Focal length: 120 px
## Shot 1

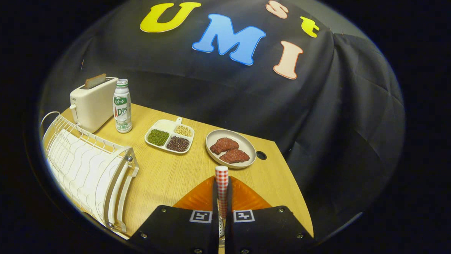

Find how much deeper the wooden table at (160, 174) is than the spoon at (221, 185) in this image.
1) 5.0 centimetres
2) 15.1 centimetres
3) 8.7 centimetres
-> 2
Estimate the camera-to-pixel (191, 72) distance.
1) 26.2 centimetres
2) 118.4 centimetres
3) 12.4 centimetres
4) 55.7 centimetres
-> 4
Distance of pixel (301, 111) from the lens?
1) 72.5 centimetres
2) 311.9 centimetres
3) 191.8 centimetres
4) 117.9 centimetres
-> 1
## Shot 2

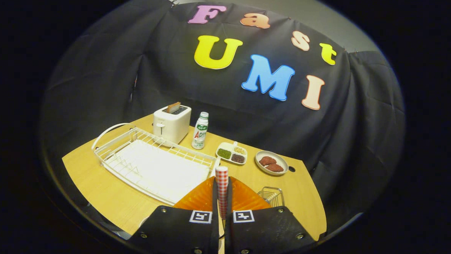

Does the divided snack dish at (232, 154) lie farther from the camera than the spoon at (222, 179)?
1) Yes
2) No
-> 1
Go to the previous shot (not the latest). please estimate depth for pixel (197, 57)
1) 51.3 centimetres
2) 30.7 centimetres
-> 1
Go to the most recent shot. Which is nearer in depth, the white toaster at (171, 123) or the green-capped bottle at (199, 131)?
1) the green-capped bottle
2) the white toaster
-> 2
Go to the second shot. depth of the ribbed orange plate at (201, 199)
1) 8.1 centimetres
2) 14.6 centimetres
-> 1
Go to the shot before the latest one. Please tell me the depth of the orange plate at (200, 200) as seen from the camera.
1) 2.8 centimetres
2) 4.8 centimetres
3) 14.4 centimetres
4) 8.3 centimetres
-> 4
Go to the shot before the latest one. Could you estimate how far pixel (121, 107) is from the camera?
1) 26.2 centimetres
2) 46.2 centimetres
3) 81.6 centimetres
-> 1
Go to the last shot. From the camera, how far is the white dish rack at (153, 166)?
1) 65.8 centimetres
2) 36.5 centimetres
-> 2
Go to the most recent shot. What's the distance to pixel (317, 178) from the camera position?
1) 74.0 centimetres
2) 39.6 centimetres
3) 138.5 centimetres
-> 1
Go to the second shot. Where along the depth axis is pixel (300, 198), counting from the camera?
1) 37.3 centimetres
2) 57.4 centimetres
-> 1
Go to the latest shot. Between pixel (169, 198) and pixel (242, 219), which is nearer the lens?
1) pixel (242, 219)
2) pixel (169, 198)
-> 1
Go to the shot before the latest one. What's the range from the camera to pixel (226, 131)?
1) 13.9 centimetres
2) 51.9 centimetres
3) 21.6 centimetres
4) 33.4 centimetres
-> 2
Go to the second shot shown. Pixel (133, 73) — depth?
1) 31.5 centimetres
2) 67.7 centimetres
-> 2
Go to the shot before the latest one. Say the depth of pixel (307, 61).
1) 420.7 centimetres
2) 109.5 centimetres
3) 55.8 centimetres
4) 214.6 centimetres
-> 3
